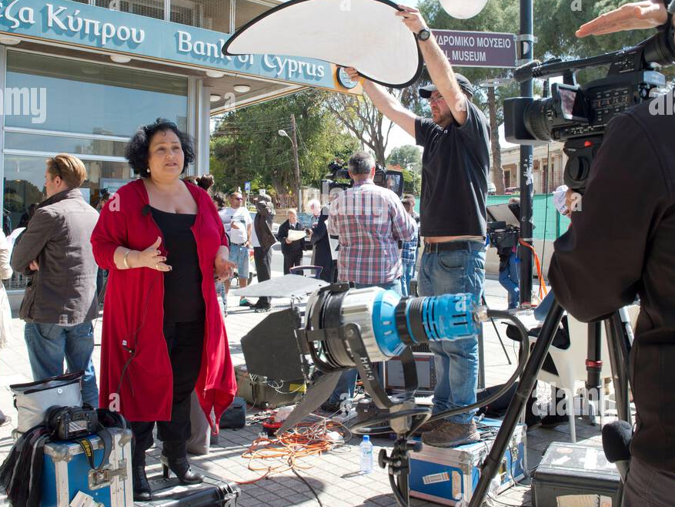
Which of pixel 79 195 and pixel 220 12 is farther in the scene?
pixel 220 12

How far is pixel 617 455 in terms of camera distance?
150cm

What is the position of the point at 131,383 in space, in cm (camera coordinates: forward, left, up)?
(315, 98, -62)

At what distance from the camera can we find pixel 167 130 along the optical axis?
3460 mm

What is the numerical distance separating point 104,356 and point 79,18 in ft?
29.3

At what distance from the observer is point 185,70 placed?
1251 cm

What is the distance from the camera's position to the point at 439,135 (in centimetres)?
374

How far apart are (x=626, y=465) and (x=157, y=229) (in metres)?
2.41

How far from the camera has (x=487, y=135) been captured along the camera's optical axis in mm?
3795

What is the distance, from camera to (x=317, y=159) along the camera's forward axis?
138ft

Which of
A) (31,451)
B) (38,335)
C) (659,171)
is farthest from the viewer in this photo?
(38,335)

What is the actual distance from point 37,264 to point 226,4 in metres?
9.86

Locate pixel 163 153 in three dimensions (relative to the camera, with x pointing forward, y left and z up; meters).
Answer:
(3.36, 0.89, 0.51)

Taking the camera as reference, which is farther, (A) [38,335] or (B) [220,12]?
(B) [220,12]

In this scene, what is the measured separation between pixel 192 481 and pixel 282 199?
41709 mm

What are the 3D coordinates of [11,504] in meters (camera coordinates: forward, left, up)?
(2.62, 1.28, -0.98)

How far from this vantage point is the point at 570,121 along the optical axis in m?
1.75

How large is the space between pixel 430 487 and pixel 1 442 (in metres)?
3.10

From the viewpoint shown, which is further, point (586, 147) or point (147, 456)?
point (147, 456)

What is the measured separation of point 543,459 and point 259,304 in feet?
27.1

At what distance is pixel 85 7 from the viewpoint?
1055 centimetres

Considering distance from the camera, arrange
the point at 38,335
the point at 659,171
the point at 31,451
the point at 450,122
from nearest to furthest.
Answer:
the point at 659,171
the point at 31,451
the point at 450,122
the point at 38,335

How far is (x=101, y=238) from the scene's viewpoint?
326cm
